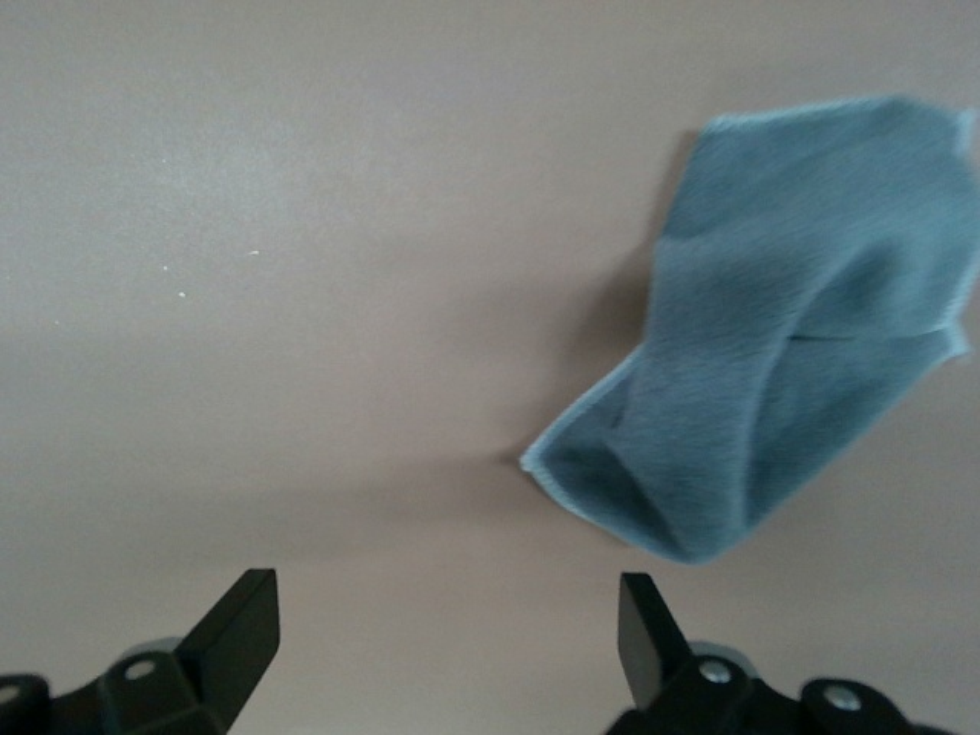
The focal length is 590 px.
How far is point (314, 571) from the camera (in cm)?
29.0
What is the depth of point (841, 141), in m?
0.235
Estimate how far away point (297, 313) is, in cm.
26.4
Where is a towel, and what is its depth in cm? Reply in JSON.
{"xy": [815, 256], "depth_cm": 21.0}
